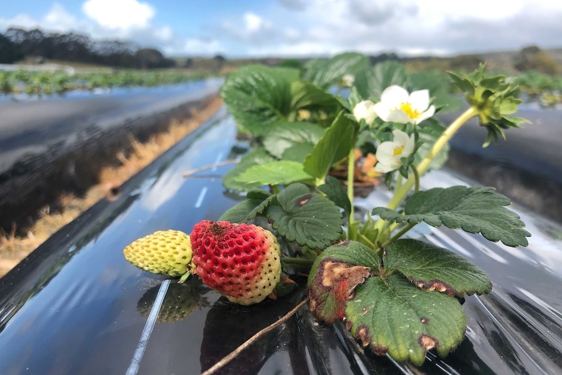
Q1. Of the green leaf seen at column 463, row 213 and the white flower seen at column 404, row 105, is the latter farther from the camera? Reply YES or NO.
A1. YES

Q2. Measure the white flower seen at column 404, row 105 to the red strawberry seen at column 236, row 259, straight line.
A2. Roughly 11.6 cm in a straight line.

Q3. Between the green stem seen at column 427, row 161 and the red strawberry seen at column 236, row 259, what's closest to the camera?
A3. The red strawberry, by the look of it.

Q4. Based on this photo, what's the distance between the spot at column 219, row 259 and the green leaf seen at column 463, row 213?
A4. Somewhere around 10.1 cm.

